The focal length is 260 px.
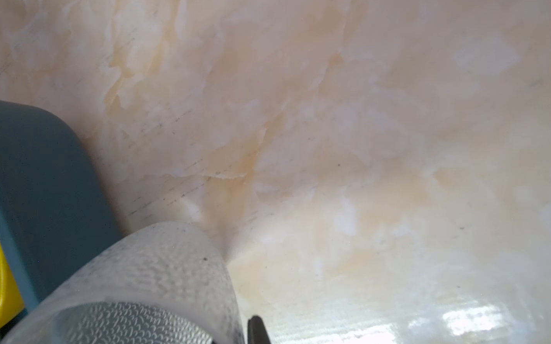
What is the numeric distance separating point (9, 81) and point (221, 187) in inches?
7.17

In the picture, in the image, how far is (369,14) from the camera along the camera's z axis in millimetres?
124

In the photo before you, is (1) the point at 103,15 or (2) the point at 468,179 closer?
(2) the point at 468,179

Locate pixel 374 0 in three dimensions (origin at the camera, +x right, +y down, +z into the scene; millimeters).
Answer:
(41, -69, 123)

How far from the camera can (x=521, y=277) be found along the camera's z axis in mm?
123

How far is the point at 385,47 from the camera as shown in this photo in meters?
0.124

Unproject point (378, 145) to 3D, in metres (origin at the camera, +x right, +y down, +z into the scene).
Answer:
(0.046, -0.011, 0.128)

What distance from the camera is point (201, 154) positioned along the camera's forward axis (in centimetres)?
14.6

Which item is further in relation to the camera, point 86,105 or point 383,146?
point 86,105

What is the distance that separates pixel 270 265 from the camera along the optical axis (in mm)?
145

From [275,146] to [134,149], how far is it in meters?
0.090

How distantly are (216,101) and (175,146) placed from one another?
0.035 meters

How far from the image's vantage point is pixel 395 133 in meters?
0.126

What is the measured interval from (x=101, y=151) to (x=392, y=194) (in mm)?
173

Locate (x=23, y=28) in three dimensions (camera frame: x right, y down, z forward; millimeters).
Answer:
(-176, -94, 164)

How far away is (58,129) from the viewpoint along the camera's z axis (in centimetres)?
13.6

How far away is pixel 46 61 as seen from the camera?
0.162 m

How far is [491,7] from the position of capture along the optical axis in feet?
0.380

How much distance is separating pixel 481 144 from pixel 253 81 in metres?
0.103

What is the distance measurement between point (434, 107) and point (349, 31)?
48 millimetres

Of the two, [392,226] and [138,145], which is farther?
[138,145]
